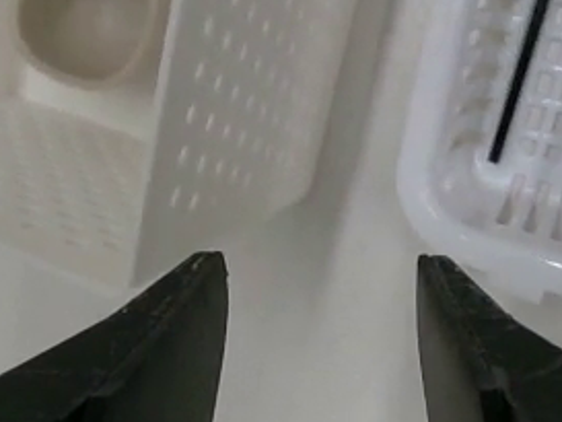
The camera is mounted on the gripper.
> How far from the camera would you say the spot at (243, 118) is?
approx. 18.6 centimeters
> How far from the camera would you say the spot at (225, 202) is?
approx. 19.4 centimeters
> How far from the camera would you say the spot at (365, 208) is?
approx. 24.8 centimeters
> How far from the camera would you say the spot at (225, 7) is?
approx. 16.0 centimeters
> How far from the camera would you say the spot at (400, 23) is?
approx. 22.9 centimeters
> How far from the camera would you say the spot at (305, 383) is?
approx. 27.1 centimeters
